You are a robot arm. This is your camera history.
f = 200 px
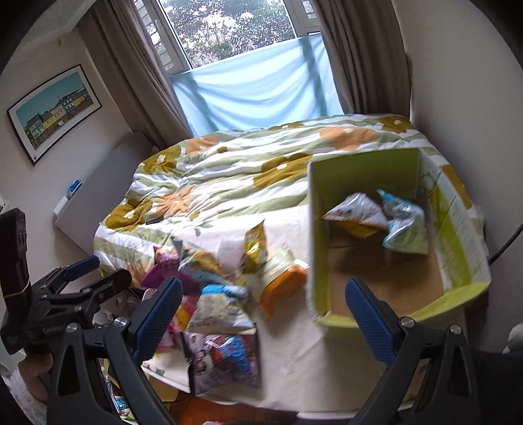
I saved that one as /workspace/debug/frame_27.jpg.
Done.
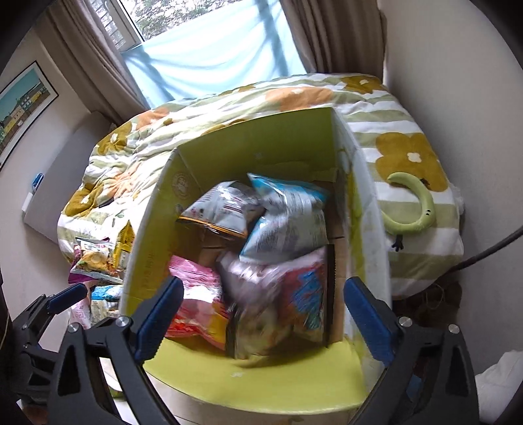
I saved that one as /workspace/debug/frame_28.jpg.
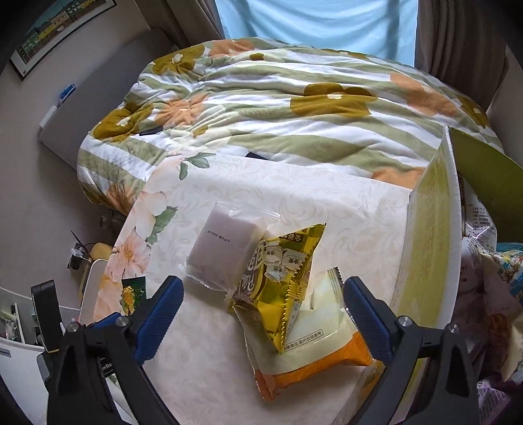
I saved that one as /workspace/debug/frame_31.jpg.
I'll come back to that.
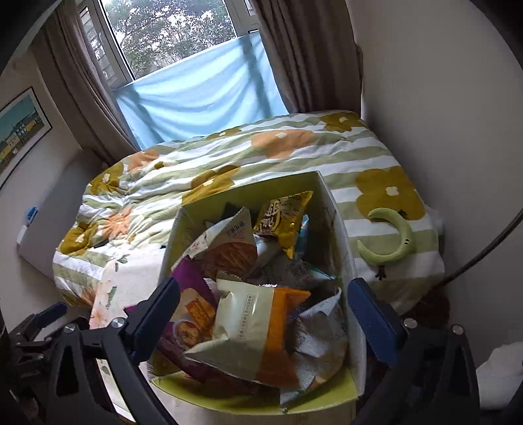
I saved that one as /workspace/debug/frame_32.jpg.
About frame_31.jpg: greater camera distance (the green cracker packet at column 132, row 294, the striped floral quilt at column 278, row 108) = The striped floral quilt
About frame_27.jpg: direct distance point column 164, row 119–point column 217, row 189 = 89.6 cm
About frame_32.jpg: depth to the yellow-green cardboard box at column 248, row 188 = 32.9 cm
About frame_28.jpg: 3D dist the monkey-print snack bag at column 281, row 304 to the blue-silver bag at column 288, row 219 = 8.8 cm
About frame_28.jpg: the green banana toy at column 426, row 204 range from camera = 38.6 cm
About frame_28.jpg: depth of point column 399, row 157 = 48.4 cm
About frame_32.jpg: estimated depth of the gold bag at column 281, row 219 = 24.5 cm
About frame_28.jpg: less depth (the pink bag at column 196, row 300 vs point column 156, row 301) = Point column 156, row 301
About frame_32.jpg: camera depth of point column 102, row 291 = 43.2 cm
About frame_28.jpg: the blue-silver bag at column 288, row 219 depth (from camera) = 21.2 cm
